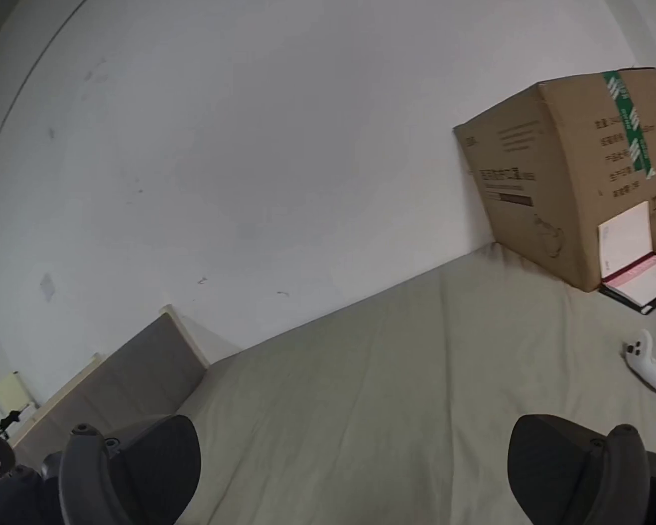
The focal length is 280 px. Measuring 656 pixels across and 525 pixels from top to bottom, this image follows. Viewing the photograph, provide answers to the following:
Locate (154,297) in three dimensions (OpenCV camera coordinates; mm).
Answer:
(-921, 165, 1314)

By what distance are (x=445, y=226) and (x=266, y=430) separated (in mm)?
973

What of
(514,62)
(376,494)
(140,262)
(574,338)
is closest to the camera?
(376,494)

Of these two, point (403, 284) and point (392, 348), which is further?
point (403, 284)

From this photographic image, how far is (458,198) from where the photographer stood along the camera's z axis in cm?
105.0

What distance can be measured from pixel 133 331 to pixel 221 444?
113.9 cm

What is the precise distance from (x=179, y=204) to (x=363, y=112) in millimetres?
885

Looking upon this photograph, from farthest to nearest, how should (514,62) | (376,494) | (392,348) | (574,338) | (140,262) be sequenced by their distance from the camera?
(140,262) → (514,62) → (392,348) → (574,338) → (376,494)

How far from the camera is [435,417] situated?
43.5 cm

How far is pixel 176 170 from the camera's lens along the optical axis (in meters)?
1.14

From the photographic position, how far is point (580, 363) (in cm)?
34.4

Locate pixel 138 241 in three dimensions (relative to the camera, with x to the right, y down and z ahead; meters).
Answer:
(-0.968, -0.127, 1.243)

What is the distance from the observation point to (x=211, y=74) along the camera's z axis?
3.320 feet

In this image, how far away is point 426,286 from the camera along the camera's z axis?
981mm

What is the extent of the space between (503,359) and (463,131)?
0.81 m

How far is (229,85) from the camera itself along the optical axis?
3.347ft

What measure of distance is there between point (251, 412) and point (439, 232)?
3.125 ft

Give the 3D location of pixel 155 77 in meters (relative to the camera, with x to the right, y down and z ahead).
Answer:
(-0.845, -0.908, 1.028)

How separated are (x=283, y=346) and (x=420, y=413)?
0.73m

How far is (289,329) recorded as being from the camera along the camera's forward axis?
1274 mm

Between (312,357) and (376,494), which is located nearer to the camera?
(376,494)

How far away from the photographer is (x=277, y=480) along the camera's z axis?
44.8 cm

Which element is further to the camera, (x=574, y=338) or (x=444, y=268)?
(x=444, y=268)
